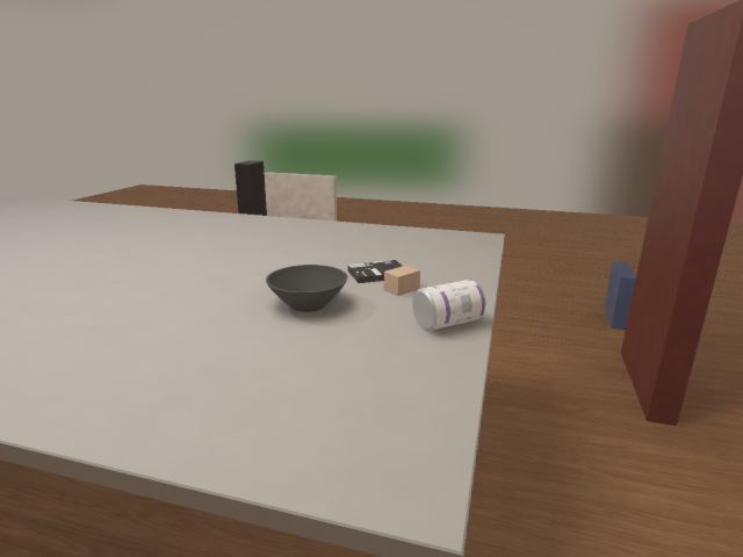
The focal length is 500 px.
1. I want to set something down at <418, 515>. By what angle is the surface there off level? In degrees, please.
0
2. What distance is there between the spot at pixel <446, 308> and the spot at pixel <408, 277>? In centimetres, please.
20
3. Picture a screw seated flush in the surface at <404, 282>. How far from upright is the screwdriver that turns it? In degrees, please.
89
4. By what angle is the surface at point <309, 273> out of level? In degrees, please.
57
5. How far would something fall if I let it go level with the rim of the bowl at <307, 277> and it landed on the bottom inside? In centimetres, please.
5
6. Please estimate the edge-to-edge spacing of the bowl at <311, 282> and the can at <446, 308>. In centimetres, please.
13
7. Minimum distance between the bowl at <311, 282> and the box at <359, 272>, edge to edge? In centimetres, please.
9
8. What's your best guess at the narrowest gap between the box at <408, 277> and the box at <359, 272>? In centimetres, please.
3
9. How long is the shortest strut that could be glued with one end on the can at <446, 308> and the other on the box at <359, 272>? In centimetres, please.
20
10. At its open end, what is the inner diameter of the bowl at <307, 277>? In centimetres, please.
15
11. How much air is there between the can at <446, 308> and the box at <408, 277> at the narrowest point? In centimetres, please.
12
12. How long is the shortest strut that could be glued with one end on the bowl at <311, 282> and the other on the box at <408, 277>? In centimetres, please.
9
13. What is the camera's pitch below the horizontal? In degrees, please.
20
